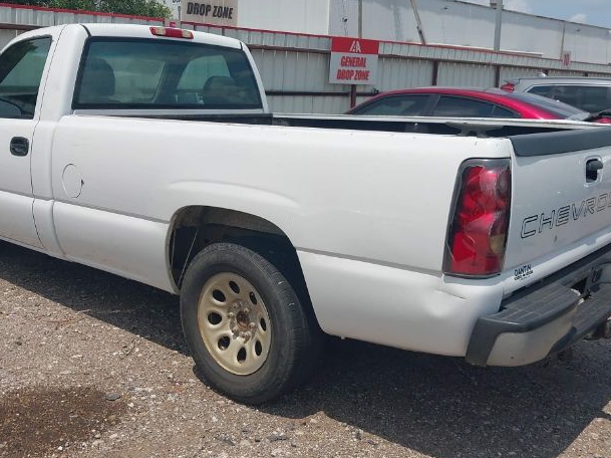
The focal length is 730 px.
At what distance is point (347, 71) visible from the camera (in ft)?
46.2

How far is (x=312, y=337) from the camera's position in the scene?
3.46m

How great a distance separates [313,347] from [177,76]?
95.6 inches

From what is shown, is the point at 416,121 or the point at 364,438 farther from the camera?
the point at 416,121

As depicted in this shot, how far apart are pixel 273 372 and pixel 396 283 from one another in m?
0.85

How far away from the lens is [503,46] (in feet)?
165

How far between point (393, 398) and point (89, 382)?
1.64m

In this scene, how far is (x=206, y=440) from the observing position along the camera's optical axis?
11.1ft

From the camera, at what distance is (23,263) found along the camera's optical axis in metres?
6.05

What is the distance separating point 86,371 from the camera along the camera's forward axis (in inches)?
160

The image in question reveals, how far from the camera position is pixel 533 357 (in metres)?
2.94

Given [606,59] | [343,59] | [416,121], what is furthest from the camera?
[606,59]

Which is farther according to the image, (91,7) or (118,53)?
(91,7)

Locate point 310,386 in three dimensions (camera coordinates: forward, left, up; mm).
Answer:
(3961, -26, -851)

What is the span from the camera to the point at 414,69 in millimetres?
15789

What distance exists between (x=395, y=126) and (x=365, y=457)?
2.93 metres

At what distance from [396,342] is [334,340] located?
139cm

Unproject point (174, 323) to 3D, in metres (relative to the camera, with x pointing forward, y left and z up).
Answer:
(4.83, 0.88, -0.63)

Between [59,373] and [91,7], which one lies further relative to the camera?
[91,7]

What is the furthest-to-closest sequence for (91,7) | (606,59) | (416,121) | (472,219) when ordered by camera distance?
(606,59), (91,7), (416,121), (472,219)

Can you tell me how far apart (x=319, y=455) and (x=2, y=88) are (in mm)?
3513

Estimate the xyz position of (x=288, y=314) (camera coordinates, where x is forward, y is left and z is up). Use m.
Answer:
(3.36, 0.08, -0.40)

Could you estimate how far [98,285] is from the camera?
18.2 feet
